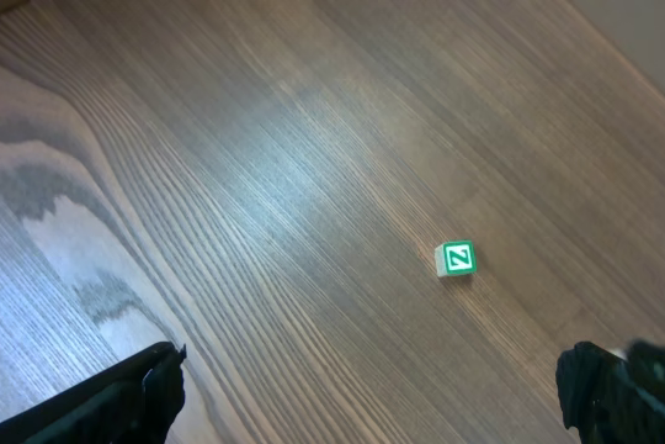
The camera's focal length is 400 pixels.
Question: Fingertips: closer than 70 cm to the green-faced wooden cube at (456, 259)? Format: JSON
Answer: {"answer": true}

